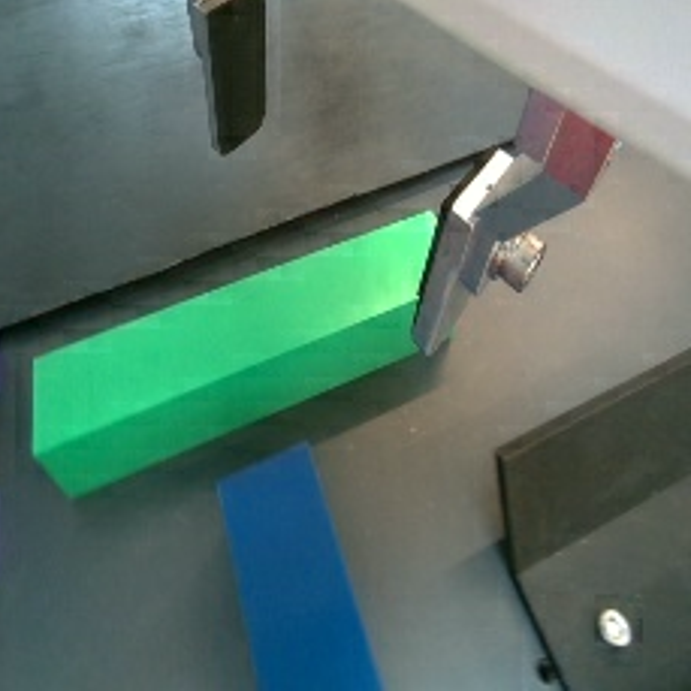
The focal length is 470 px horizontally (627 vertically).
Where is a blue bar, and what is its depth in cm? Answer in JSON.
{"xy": [300, 611], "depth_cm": 15.9}
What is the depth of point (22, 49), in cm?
24.9
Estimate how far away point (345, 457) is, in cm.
22.3
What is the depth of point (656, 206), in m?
0.291
